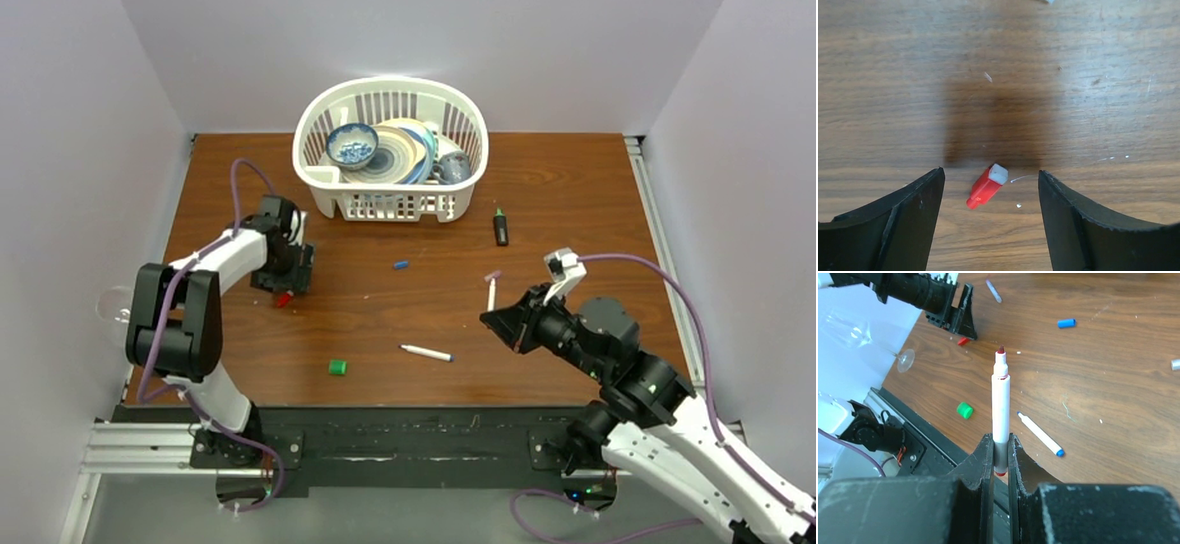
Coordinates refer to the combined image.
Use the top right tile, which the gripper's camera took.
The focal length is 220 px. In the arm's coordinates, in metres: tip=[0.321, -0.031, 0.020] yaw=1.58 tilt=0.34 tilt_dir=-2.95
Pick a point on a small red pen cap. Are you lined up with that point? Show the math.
Small red pen cap: pixel (986, 186)
Where the gripper would land: (990, 173)
Gap right in the image ≈ -0.003 m
Gap up in the image ≈ -0.009 m
Image right, in the arm's axes = (cos(yaw), sin(yaw)) = (cos(1.58), sin(1.58)) = (-0.009, 1.000)
Image up, in the arm's axes = (-sin(yaw), cos(yaw)) = (-1.000, -0.009)
Move = gap right × image right + gap up × image up = -0.003 × (-0.009, 1.000) + (-0.009) × (-1.000, -0.009) = (0.009, -0.003) m
New position = tip + move = (0.321, -0.031) + (0.009, -0.003) = (0.330, -0.034) m
Distance to move = √(0.009² + (-0.003)²) = 0.009 m
Lined up (within 0.02 m)? 0.009 < 0.02, so yes
